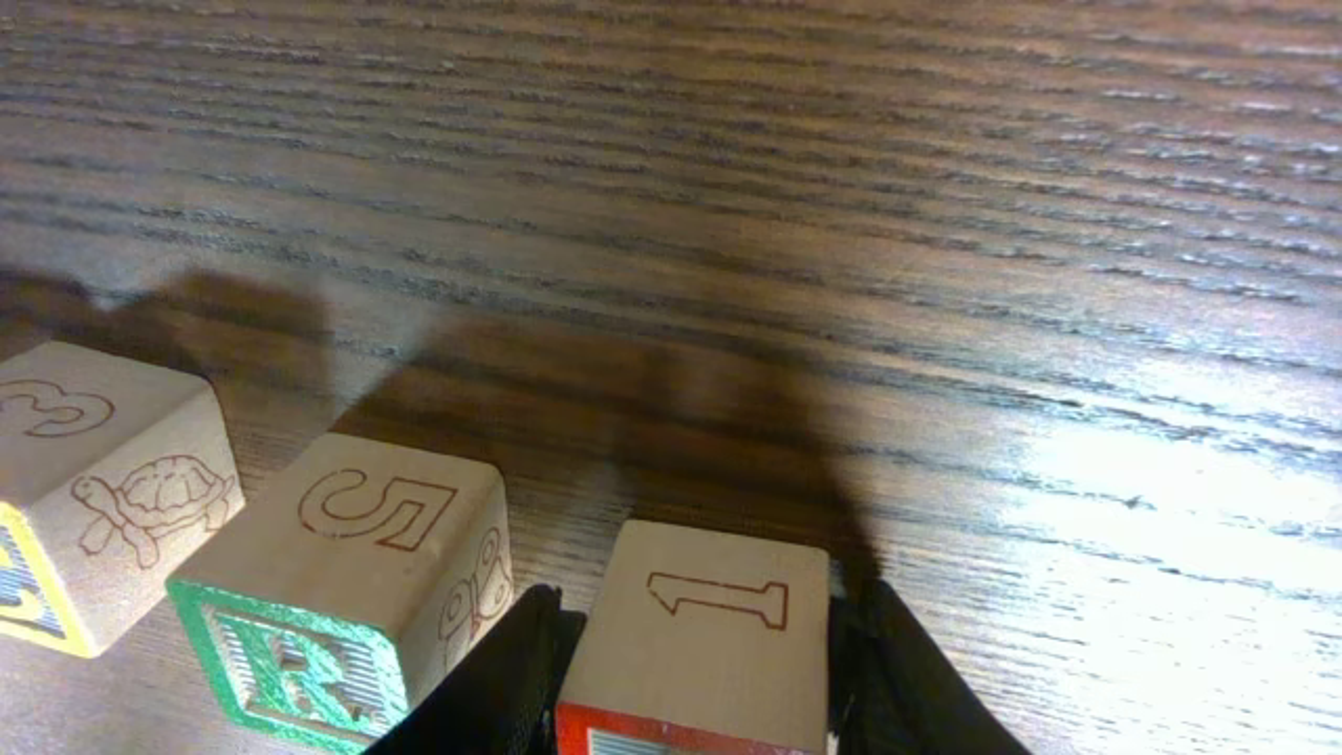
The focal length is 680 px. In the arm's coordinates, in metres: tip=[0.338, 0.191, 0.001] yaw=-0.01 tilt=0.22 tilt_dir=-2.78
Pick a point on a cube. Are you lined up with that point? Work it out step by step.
Cube: pixel (118, 475)
Going straight down, the gripper lands at: (677, 572)
Offset right in the picture ≈ -0.073 m
Offset up in the picture ≈ 0.020 m
Picture right, in the arm's axes = (cos(yaw), sin(yaw)) = (cos(-0.01), sin(-0.01)) = (1.000, -0.010)
Picture up, in the arm's axes = (-sin(yaw), cos(yaw)) = (0.010, 1.000)
Move = offset right * picture right + offset up * picture up = -0.073 * (1.000, -0.010) + 0.020 * (0.010, 1.000) = (-0.073, 0.021) m
Target = tip + move = (0.338, 0.191) + (-0.073, 0.021) = (0.265, 0.212) m
Length of the move = sqrt((-0.073)^2 + 0.021^2) = 0.076 m
Lined up (within 0.02 m)? 0.076 >= 0.02, so no
